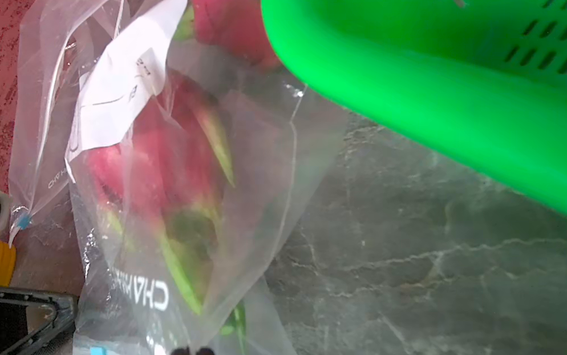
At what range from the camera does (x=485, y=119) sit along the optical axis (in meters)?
0.076

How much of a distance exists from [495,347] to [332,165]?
9.6 centimetres

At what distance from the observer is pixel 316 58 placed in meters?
0.107

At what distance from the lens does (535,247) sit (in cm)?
15.6

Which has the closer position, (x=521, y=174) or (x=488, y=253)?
(x=521, y=174)

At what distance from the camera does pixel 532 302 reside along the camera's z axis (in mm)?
151

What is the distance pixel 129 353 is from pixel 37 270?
21.0 centimetres

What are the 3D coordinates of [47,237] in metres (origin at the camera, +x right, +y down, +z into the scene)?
(-0.267, 0.065, 0.389)

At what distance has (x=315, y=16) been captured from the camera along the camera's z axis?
0.118 meters

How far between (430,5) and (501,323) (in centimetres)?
11.5

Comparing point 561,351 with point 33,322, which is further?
point 33,322

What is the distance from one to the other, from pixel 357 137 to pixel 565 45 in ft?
0.271

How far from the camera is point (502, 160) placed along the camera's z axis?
74mm

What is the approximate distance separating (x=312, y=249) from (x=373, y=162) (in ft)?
0.162

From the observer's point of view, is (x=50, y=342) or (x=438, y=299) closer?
(x=438, y=299)

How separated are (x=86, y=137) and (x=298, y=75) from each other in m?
0.148

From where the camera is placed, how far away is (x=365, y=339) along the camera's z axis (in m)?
0.173

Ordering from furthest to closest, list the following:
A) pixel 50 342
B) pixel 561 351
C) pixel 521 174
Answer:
pixel 50 342 → pixel 561 351 → pixel 521 174

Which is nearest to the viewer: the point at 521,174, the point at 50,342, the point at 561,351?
the point at 521,174

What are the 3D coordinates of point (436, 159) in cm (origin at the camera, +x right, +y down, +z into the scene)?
(6.2, -0.8, 18.6)

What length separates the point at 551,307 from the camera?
14.8 cm

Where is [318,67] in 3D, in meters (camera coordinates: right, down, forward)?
(0.008, -0.027, 0.106)

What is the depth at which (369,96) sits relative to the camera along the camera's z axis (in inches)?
3.67
